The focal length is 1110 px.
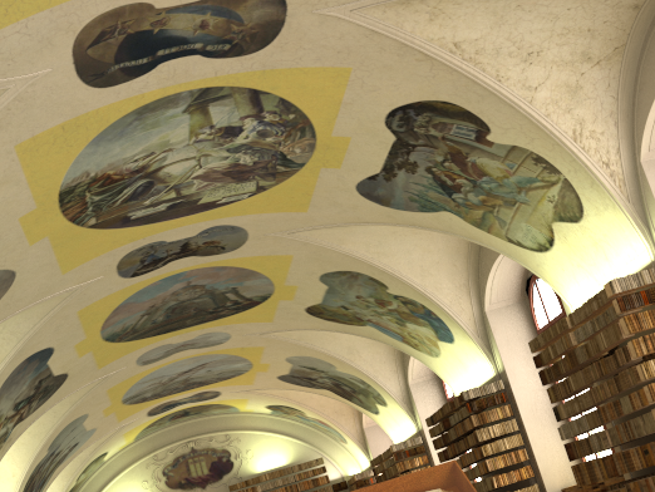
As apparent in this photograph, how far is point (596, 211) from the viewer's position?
1554 centimetres

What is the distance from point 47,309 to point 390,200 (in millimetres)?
6372

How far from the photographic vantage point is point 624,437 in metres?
15.2

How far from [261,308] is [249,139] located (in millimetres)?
9680

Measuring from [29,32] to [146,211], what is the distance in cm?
647

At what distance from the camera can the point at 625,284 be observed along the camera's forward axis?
14.4 metres

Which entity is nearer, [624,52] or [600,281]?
[624,52]

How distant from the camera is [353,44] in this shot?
1359cm

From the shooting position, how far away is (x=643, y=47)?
14189 mm

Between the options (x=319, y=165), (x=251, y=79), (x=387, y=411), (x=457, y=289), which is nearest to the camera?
(x=251, y=79)

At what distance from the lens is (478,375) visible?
23.4 meters

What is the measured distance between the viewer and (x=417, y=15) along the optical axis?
13.1 meters

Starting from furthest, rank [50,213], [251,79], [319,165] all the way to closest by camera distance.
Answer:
[319,165] → [50,213] → [251,79]

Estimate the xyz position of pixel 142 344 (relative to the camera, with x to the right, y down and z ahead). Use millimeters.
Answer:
(-4287, 2282, 25670)

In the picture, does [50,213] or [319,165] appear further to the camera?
[319,165]

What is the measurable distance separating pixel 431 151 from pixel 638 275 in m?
3.59

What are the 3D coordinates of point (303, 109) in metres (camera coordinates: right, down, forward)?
(-0.33, -1.82, 15.25)

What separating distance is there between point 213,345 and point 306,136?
43.0 ft

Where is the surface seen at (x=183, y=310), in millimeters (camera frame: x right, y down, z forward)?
(-3124, 1409, 24164)

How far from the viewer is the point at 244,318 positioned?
26.0 m

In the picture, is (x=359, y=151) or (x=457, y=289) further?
(x=457, y=289)

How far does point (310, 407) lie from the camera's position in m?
36.5

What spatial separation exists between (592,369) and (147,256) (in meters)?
8.21
